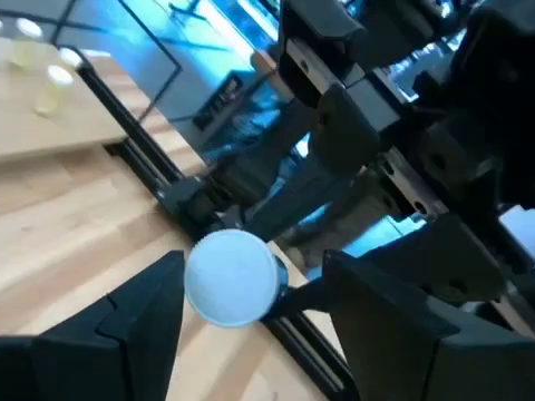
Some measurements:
In the wrist camera image, what side-to-side and up-down translation aligns the tool tip with the cap at [231, 266] (metres)? Leave out the unit. Count right and down as positive. Answer: (-0.007, -0.006)
